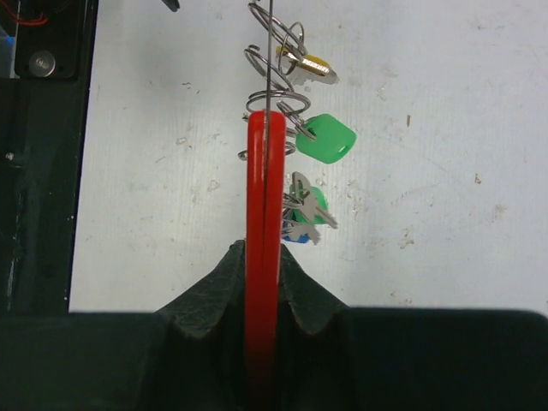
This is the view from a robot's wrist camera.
[request] Say the depth of the spot at (x=473, y=86). I need it in centimetres.
[reply] 38.8 cm
[request] What's the depth of the spot at (x=121, y=38) in this frame? I need it in centimetres.
[reply] 40.5 cm
[request] What's the depth to the spot at (x=22, y=92)? I need it in centimetres.
[reply] 40.3 cm
[request] Depth of the spot at (x=362, y=97) from the viewer? I need it in centimetres.
[reply] 39.2 cm
[request] Measure how far the spot at (x=473, y=86) and the spot at (x=39, y=232) are from each other. I need it in centimetres.
[reply] 48.7 cm
[request] From the camera's point of view, is the spot at (x=162, y=241) more than 20 cm away? Write 1 for yes and 0 for no.
[reply] 1
[request] The spot at (x=121, y=38) to the spot at (x=22, y=92), how far? I need it in centimetres.
[reply] 12.5 cm
